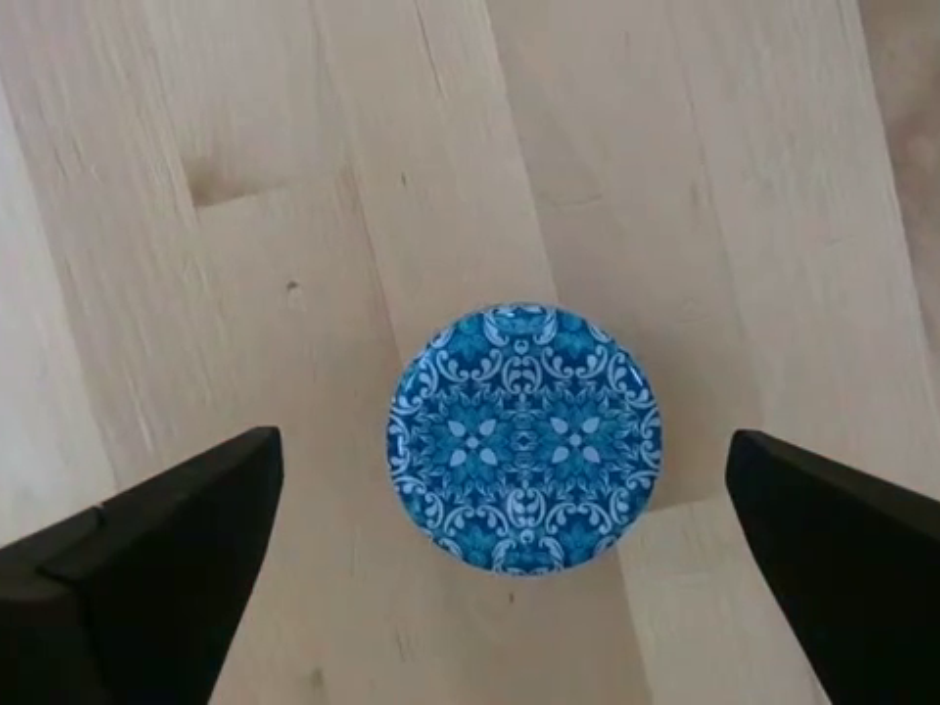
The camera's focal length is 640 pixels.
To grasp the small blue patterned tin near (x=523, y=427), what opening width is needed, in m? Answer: 0.058
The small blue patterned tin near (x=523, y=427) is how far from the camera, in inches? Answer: 5.5
